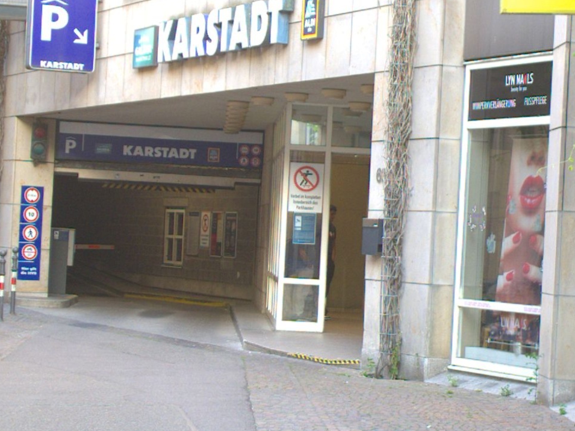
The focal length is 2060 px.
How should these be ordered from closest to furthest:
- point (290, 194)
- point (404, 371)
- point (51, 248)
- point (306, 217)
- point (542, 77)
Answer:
point (542, 77) < point (404, 371) < point (306, 217) < point (290, 194) < point (51, 248)

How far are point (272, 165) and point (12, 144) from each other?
14.9 ft

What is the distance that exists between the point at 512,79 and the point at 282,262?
12635 mm

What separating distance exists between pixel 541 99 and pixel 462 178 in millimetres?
1530

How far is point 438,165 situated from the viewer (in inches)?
841

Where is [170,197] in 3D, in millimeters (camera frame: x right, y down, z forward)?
(-2472, -387, 43544)

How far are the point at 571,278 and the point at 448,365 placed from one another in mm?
3044

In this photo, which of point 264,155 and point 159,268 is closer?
point 264,155

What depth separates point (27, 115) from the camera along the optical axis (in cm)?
3573

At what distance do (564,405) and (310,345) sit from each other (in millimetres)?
7229

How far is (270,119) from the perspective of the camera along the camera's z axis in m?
32.2

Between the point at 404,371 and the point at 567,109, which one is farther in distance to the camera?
the point at 404,371

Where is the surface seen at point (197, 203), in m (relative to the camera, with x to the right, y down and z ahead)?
(-1.83, -0.25, 42.10)

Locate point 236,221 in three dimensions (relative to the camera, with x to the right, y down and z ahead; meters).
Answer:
(-0.99, 0.12, 39.95)

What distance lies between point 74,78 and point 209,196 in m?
8.59

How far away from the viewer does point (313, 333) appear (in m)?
27.8

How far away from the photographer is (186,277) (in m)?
42.5

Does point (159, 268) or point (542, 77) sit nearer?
point (542, 77)

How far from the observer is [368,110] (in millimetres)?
27773

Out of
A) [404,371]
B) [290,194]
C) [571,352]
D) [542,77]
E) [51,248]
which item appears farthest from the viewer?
[51,248]

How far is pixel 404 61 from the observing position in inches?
874

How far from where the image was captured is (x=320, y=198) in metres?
28.0

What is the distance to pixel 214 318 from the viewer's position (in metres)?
33.1
